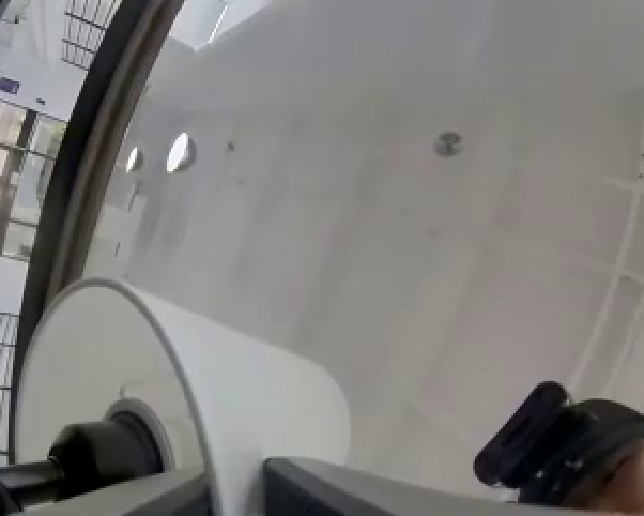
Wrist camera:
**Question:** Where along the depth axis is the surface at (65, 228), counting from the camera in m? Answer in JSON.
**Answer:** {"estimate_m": 0.337}

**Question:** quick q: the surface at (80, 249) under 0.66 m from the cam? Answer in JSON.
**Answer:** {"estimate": true}

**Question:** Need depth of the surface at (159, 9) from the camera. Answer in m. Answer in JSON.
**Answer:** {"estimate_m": 0.360}

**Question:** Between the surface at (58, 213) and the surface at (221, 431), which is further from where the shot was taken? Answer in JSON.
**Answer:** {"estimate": "surface at (58, 213)"}

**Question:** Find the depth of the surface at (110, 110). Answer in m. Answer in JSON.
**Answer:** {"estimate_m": 0.349}

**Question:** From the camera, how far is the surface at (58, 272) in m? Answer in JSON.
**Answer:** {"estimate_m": 0.339}

